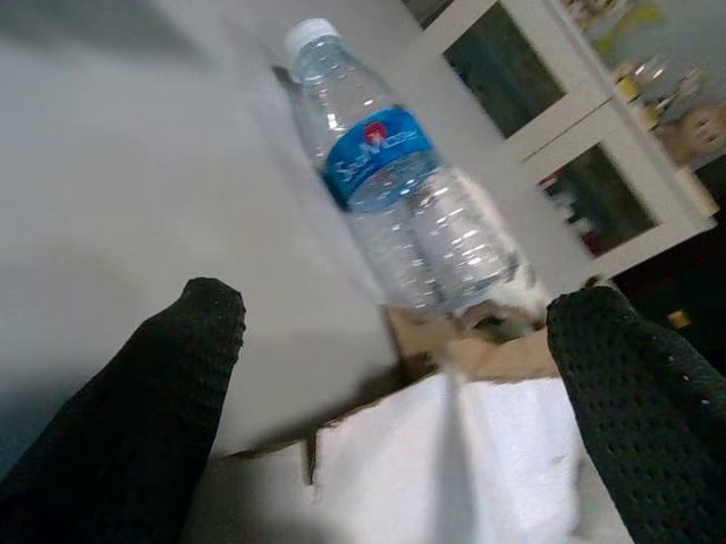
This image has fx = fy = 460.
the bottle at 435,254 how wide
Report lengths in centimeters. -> It's about 5.1 cm across.
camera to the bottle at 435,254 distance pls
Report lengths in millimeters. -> Roughly 205 mm from the viewpoint.
